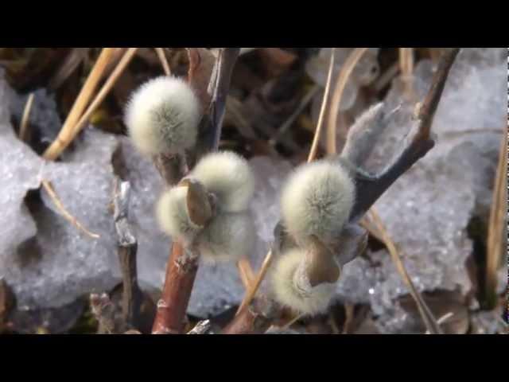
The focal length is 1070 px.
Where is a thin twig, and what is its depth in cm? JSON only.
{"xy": [178, 253], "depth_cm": 22.2}
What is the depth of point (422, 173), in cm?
30.0
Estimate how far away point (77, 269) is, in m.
0.265
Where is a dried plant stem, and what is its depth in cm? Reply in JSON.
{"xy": [496, 224], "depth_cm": 28.6}
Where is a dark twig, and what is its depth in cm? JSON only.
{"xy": [127, 258], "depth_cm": 23.2}
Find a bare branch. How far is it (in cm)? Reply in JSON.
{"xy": [410, 150], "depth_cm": 22.0}
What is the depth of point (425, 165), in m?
0.301
